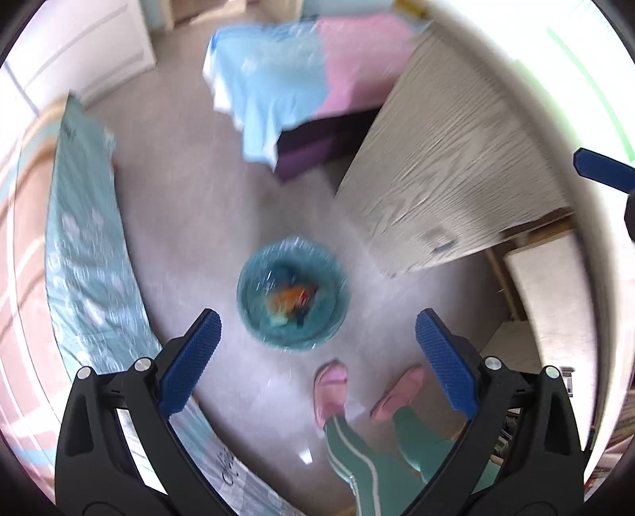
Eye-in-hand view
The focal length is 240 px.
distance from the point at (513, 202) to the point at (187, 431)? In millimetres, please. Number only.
770
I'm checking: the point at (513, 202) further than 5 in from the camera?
yes
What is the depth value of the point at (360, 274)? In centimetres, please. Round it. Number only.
79
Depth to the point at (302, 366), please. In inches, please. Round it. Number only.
27
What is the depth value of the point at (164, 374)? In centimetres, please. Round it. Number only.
6
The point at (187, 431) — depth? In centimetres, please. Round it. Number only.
38
